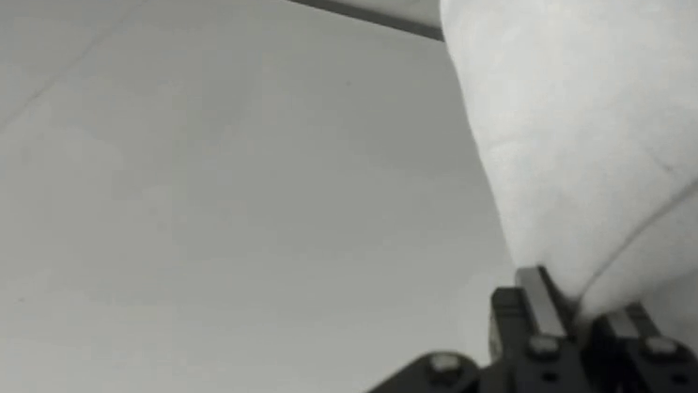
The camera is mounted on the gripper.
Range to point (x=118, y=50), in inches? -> 43.1 inches
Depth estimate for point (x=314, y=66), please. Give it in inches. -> 37.2 inches
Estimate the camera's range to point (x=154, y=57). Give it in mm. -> 1055 millimeters
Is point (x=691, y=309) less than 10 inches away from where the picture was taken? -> Yes
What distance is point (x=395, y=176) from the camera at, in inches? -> 30.4 inches
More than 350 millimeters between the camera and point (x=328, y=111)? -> Yes
